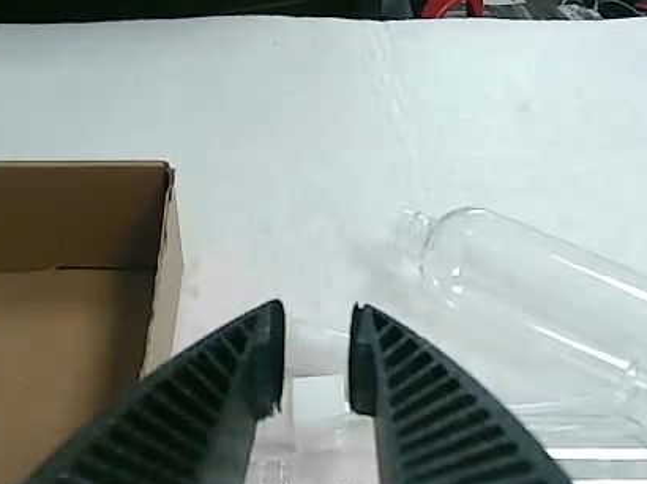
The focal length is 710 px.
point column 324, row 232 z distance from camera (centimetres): 31.2
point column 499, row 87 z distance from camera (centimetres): 40.9
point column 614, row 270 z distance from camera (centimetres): 30.4
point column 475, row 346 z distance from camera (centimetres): 27.1
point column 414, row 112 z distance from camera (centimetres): 38.6
